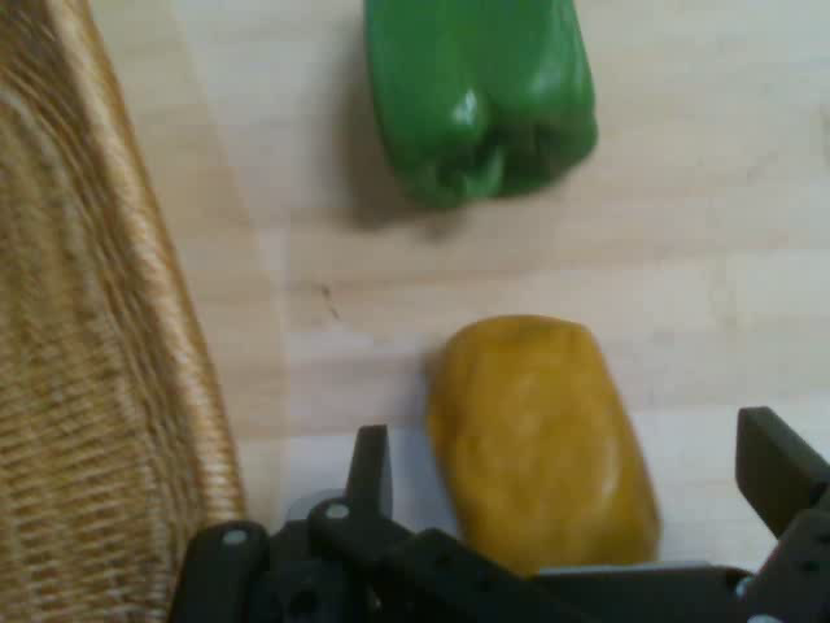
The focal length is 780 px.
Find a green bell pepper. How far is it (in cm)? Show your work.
Position in the image: (480, 96)
Edges: (372, 108), (593, 84)
Apparent span = sqrt((593 - 372)**2 + (108 - 84)**2) = 222 px
Actual span ~ 6.1 cm
Depth = focal length * actual span / apparent span = 780 * 6.1 / 222 = 21.4 cm
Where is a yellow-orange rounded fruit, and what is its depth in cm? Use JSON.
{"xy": [540, 436], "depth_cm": 21.3}
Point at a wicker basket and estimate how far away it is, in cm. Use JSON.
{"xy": [92, 388], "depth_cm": 26.5}
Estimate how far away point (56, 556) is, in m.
0.259
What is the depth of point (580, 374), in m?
0.221
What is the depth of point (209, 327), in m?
0.272
